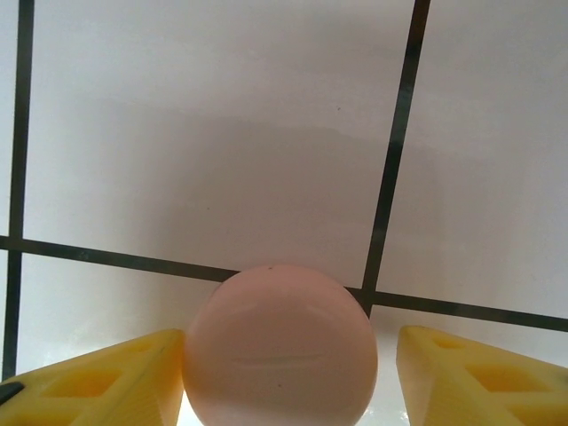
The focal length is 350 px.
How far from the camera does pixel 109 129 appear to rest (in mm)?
93

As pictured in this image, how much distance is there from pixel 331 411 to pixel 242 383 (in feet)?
0.073

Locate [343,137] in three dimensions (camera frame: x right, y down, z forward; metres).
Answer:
(0.016, -0.021, 0.093)

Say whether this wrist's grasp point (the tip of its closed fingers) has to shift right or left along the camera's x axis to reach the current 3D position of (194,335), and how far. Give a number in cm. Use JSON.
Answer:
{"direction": "left", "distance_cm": 2.3}

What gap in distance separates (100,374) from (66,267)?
41mm

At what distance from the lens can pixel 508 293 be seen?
99 millimetres

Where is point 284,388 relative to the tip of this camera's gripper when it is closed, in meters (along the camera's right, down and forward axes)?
(-0.002, 0.006, -0.011)

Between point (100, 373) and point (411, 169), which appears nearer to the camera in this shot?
point (100, 373)

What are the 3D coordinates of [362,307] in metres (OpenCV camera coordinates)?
(0.023, 0.026, 0.100)

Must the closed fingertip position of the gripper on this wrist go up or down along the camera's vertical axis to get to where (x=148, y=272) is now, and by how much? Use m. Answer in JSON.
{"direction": "up", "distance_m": 0.019}

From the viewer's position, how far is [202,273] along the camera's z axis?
98mm

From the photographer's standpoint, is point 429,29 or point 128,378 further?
point 429,29

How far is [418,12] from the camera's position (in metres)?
0.089

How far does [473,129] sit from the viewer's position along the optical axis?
3.66 inches

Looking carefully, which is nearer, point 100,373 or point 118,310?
point 100,373

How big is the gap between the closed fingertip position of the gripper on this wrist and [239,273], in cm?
2.4

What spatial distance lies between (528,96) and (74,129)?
0.121 metres

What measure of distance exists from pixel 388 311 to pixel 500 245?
0.119 ft

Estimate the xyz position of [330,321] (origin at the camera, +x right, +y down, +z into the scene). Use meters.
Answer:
(0.011, 0.024, 0.081)

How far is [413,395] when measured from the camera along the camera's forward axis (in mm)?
83

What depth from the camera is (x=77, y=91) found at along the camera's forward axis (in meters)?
0.091

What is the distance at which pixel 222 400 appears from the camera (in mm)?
83

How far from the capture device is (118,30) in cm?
8.9

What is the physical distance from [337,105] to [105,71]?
61 mm
